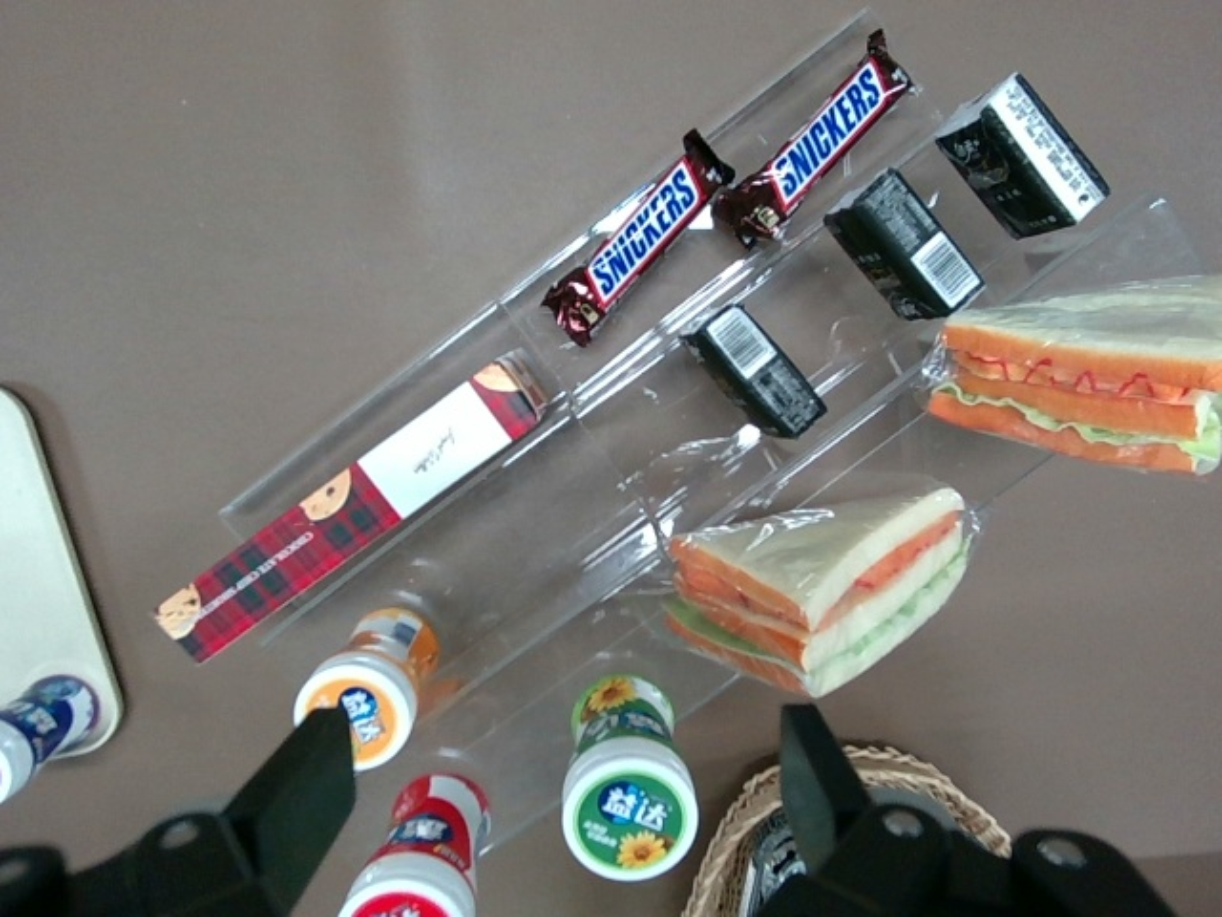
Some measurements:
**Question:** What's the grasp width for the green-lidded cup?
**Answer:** 52 millimeters

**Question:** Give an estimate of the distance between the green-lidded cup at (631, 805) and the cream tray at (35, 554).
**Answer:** 463 millimeters

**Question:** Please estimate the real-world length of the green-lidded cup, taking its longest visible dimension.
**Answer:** 93 millimeters

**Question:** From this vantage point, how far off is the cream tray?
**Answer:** 502 millimeters

